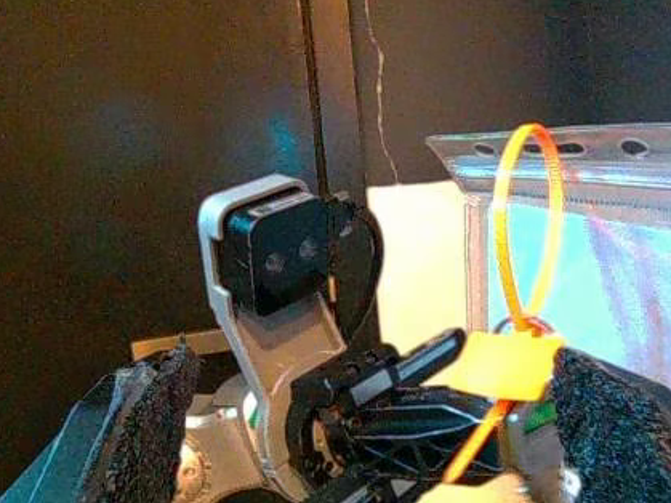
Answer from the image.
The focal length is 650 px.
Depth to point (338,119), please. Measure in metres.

around 0.752 metres

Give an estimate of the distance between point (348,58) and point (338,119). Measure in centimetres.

around 7.0 centimetres

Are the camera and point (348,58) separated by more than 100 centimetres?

no

